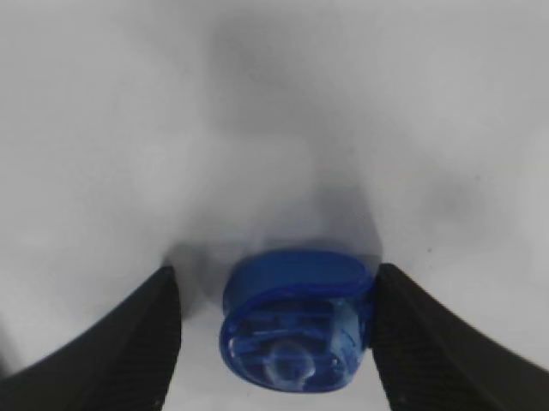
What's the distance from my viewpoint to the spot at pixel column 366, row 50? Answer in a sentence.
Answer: Seen from the camera, the spot at pixel column 366, row 50 lies at a depth of 0.095m.
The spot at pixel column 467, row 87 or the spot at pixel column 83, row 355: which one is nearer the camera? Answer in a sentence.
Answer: Of the spot at pixel column 83, row 355 and the spot at pixel column 467, row 87, the one nearer the lens is the spot at pixel column 83, row 355.
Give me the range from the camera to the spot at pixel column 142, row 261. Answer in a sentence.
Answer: By my estimate, the spot at pixel column 142, row 261 is 0.114m from the camera.
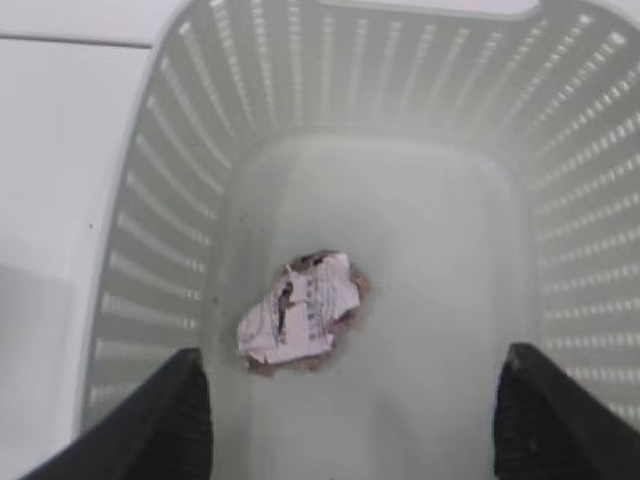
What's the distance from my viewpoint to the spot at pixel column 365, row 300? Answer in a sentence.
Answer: Seen from the camera, the spot at pixel column 365, row 300 lies at a depth of 0.255m.
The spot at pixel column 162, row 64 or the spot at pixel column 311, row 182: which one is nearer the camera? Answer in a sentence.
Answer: Of the spot at pixel column 311, row 182 and the spot at pixel column 162, row 64, the one nearer the lens is the spot at pixel column 162, row 64.
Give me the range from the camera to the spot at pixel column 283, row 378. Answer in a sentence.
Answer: By my estimate, the spot at pixel column 283, row 378 is 0.248m from the camera.
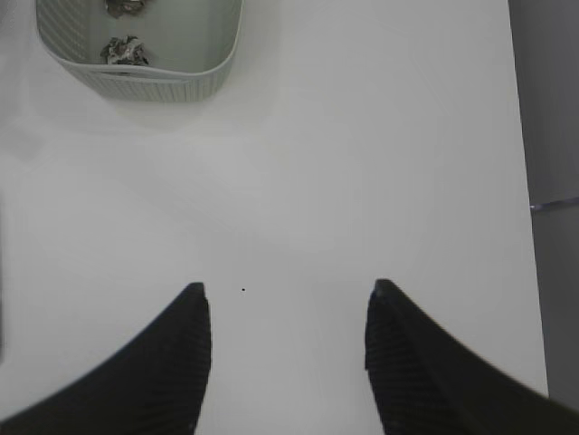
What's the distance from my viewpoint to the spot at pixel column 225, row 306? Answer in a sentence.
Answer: Seen from the camera, the spot at pixel column 225, row 306 lies at a depth of 0.407m.
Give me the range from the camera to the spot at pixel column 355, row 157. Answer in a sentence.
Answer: By my estimate, the spot at pixel column 355, row 157 is 0.448m from the camera.
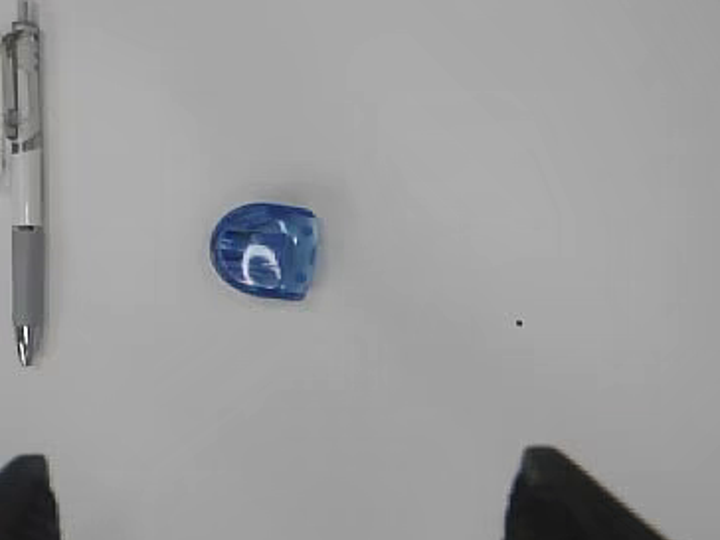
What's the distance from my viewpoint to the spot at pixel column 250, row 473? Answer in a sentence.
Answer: Seen from the camera, the spot at pixel column 250, row 473 lies at a depth of 0.383m.
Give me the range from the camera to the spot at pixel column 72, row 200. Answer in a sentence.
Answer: By my estimate, the spot at pixel column 72, row 200 is 0.390m from the camera.
